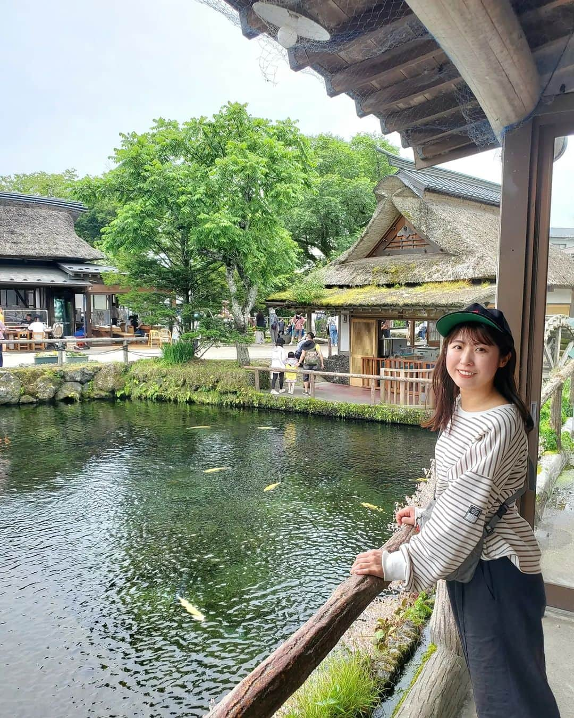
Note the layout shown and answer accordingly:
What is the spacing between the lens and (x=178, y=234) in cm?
1314

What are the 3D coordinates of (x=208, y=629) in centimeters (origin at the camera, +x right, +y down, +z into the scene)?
(-64, 220, 428)

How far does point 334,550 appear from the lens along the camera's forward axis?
543cm

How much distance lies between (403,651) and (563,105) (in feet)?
10.9

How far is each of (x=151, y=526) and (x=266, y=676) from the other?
5.11m

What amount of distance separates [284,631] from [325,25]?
4.06m

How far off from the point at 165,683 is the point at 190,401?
9.18m

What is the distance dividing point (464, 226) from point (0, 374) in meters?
11.4

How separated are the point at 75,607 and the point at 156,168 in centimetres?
979

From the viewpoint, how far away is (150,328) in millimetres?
22219

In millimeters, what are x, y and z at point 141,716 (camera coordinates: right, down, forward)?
(-947, 2328, 3430)

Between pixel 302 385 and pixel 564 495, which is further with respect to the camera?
pixel 302 385

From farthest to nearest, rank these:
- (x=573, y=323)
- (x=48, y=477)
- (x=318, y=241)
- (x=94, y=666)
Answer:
(x=318, y=241)
(x=48, y=477)
(x=573, y=323)
(x=94, y=666)

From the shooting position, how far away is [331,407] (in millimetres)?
10938

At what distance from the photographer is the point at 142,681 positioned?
374 cm

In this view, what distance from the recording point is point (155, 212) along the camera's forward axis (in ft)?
39.9

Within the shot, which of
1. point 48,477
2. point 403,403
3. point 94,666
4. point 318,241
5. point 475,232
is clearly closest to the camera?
point 94,666

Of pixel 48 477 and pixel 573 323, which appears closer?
pixel 573 323

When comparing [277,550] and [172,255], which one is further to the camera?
[172,255]

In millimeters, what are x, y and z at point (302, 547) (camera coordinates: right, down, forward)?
(159, 1976, 5539)

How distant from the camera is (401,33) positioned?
1.92 meters

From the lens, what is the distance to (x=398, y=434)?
9.76 meters

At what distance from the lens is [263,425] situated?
10.5m
